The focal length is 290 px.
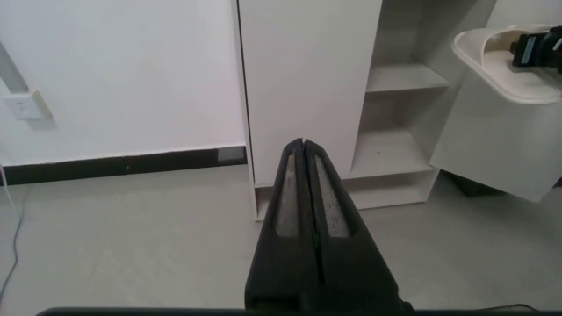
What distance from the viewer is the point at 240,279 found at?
543mm

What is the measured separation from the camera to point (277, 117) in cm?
47.2

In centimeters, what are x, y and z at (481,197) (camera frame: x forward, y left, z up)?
(69.4, -50.0, -8.9)

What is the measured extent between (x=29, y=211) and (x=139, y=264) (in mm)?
332

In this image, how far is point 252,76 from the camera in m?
0.422

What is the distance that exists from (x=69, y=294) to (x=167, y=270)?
0.173 metres

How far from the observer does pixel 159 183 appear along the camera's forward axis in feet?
2.365

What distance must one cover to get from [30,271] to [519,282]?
949mm

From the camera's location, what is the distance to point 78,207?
0.668m

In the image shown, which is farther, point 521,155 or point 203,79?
point 203,79

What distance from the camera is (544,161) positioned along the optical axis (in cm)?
46.4

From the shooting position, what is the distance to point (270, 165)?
534mm

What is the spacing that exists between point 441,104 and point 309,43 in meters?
0.321

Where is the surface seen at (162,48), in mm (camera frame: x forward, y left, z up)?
(585, 238, 230)

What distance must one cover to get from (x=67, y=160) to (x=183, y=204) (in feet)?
1.027

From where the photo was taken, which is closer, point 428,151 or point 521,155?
point 521,155

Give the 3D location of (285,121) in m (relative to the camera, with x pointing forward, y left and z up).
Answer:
(0.481, -0.012, 0.066)

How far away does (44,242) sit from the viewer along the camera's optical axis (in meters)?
0.605

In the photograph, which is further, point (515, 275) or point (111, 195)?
point (111, 195)

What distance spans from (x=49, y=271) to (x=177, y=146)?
14.18 inches

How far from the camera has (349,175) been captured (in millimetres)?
591
